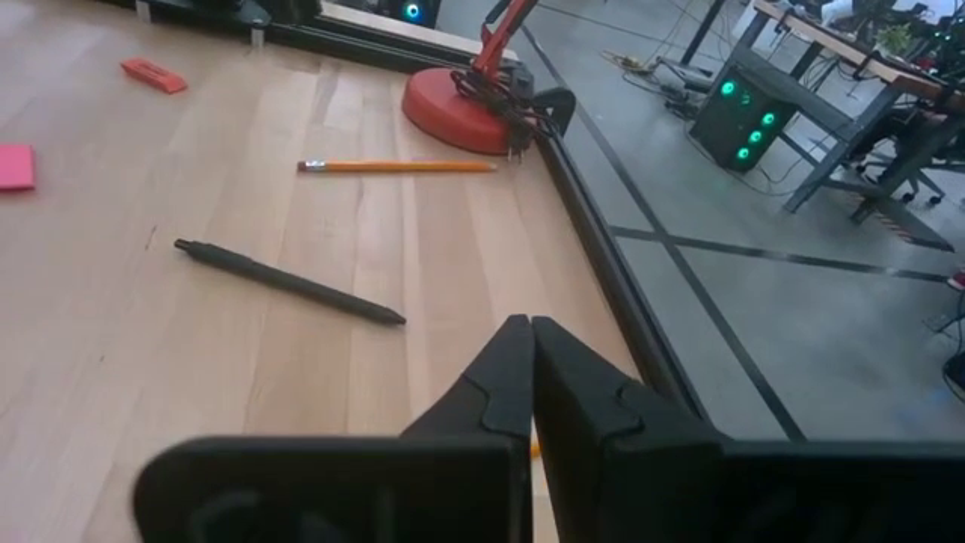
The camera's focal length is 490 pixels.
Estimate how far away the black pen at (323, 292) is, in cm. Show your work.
Physical size: about 14.5 cm
Edge pixels: (175, 243), (405, 320)
Size in pixels = sqrt((405 - 175)^2 + (320 - 243)^2) = 243 px
Distance from the camera = focal length * physical size / size in pixels = 490 * 14.5 / 243 = 29.2 cm
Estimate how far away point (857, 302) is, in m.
2.338
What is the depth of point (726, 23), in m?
4.182
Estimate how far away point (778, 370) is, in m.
1.774
